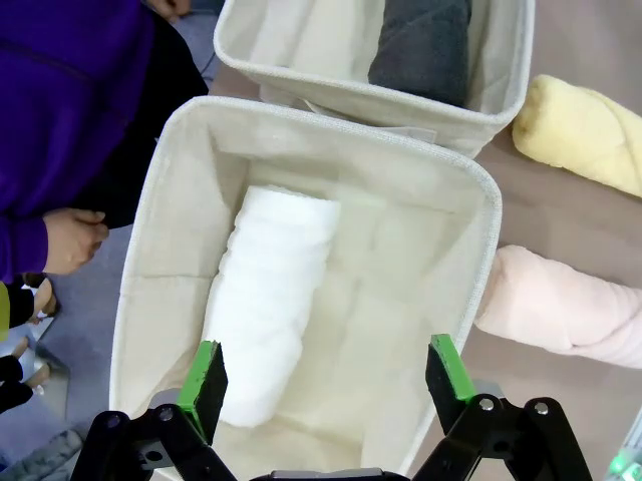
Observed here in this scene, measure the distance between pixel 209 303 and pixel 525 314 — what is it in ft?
0.902

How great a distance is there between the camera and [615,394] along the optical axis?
26.5 centimetres

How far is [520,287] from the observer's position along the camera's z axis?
26.6 centimetres

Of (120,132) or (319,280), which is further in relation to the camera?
(120,132)

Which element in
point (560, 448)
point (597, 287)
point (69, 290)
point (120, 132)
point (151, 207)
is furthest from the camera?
point (69, 290)

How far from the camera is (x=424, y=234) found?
0.305 metres

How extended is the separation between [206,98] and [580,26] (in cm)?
36.2

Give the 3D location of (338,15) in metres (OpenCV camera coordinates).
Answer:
(0.018, -0.230, 0.309)

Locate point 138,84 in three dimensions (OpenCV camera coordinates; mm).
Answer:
(-229, -205, 387)

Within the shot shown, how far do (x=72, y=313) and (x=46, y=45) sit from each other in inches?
58.63

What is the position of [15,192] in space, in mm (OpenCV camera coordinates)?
(-317, -56, 277)

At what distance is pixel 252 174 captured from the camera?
0.327m

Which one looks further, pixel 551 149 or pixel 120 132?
pixel 120 132

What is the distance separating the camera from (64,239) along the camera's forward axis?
1.177 feet

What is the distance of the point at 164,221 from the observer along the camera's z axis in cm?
24.7

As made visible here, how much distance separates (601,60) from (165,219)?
1.403 feet

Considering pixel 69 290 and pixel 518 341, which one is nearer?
pixel 518 341

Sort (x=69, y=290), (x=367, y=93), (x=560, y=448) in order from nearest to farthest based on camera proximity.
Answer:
(x=560, y=448)
(x=367, y=93)
(x=69, y=290)

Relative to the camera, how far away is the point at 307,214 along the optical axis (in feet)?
0.947

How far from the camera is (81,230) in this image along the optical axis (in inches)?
14.82

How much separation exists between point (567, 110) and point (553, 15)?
13.8cm

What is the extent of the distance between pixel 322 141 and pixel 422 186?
0.080 m

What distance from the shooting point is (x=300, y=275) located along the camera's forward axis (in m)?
0.300
